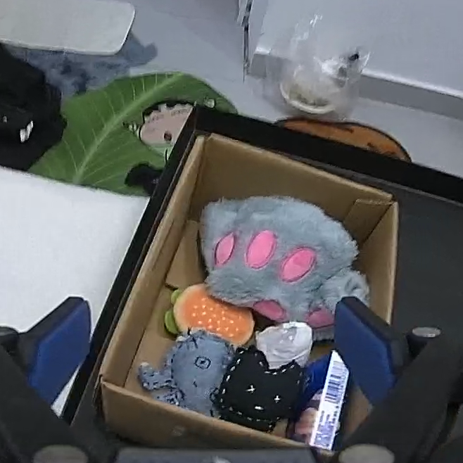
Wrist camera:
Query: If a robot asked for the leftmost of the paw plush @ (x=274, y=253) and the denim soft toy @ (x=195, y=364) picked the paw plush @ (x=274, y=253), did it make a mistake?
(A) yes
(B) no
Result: (A) yes
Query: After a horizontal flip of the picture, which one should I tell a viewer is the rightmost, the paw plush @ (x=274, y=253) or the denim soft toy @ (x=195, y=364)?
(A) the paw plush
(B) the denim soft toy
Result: (B) the denim soft toy
